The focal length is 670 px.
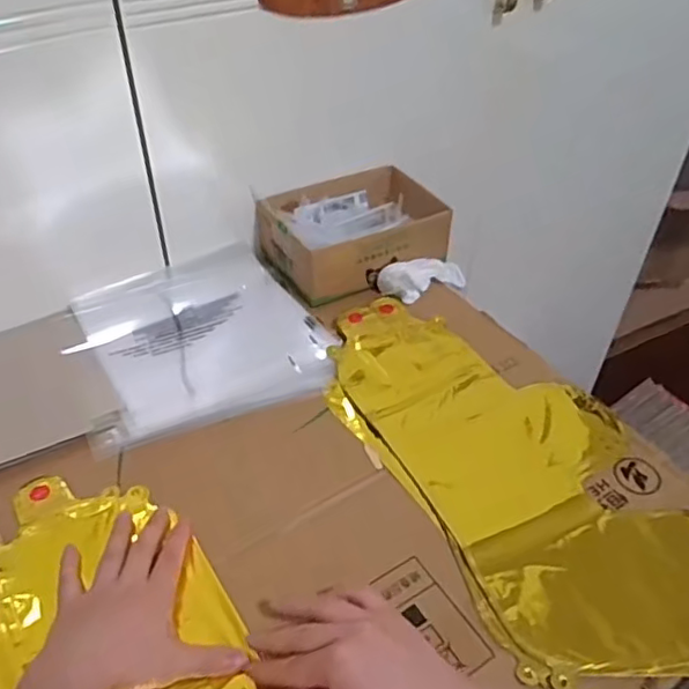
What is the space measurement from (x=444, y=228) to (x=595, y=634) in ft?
1.461

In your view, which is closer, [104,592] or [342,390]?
[104,592]

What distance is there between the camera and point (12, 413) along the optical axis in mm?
633

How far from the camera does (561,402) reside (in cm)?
60.9

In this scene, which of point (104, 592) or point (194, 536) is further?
point (194, 536)

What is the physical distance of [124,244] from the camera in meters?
0.706

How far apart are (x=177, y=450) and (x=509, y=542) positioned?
28.6 centimetres

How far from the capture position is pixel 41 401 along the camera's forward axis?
2.138 feet

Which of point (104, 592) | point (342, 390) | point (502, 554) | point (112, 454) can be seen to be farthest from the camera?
point (342, 390)

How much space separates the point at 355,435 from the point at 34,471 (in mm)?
273

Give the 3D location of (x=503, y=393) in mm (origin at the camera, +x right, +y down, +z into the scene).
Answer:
(147, 46, 621)

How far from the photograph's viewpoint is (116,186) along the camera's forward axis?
67.0cm

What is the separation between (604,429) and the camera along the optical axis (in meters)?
0.603

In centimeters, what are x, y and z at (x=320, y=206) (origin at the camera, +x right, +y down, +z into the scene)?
(-2.8, -16.3, 80.1)

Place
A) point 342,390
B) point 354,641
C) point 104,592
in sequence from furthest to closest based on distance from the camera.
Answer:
1. point 342,390
2. point 104,592
3. point 354,641

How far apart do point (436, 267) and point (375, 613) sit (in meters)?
0.419

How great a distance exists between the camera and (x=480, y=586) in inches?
19.20

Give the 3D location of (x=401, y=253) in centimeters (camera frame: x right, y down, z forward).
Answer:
(6.3, -10.0, 74.7)

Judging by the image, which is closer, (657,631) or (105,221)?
(657,631)

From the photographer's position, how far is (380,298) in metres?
0.740

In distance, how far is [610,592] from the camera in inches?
19.05

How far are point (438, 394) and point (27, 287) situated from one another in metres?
0.417

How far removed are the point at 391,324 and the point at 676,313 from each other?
1.635m
